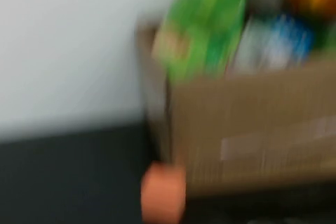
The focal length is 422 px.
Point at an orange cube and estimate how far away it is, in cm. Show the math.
Pixel: (162, 193)
Opposite edges: (141, 197), (185, 197)
Span in pixels = 185 - 141 = 44 px
Real span ~ 4.5 cm
Distance = focal length * real span / span in pixels = 422 * 4.5 / 44 = 43.2 cm
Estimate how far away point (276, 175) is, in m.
0.469
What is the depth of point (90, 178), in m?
0.479
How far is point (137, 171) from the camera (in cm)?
48.4
